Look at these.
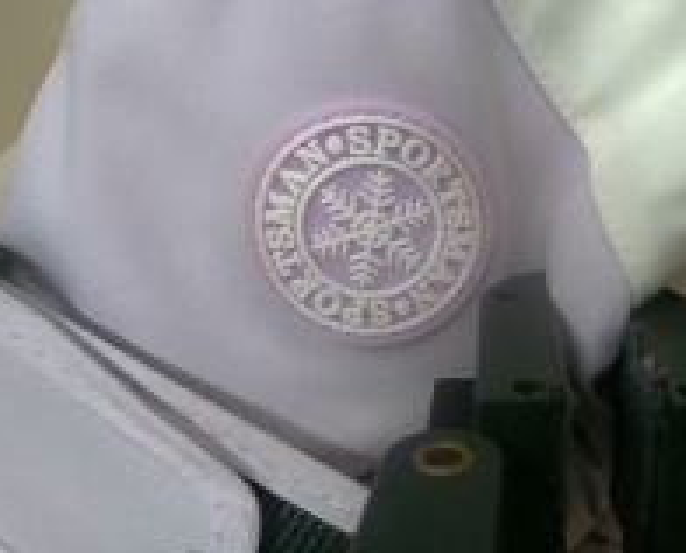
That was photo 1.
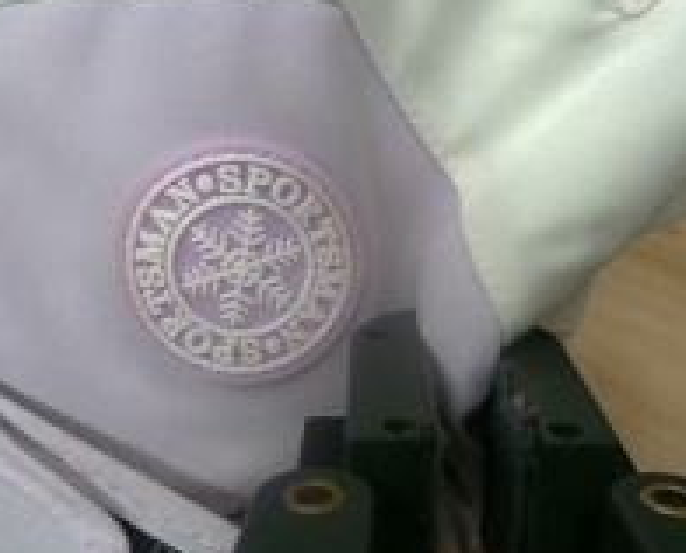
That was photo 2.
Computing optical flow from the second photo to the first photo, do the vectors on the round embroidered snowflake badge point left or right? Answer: right
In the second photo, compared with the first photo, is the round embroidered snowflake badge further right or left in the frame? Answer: left
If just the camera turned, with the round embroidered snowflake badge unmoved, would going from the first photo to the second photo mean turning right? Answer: yes
